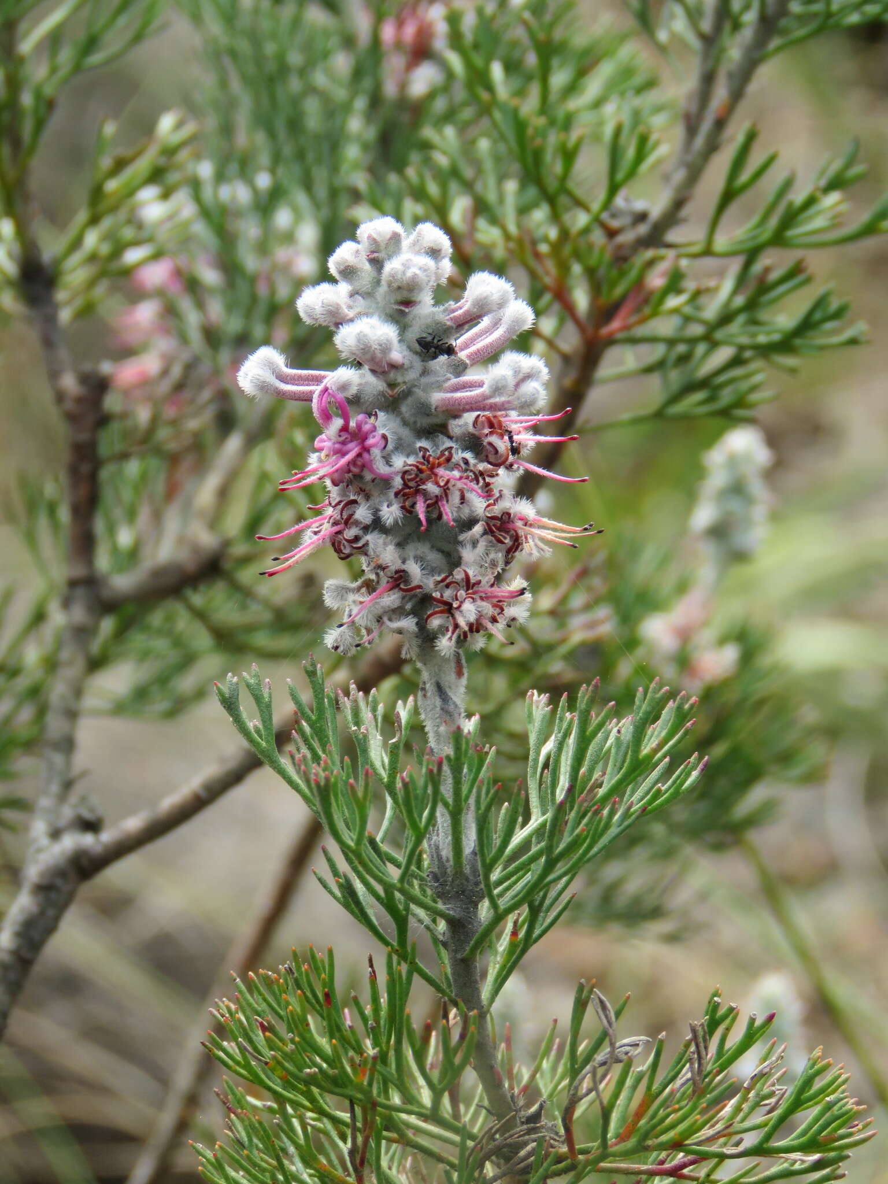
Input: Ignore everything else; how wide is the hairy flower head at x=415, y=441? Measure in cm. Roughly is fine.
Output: about 3 centimetres
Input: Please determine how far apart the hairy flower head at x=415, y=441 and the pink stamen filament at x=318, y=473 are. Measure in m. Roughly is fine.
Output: about 0.01 metres
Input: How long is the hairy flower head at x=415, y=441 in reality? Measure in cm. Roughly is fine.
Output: about 5 centimetres
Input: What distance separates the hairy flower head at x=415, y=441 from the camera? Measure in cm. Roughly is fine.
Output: about 17 centimetres
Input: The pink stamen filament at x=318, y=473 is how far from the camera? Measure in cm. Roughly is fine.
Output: about 17 centimetres
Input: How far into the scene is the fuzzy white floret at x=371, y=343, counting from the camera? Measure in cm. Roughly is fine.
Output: about 16 centimetres
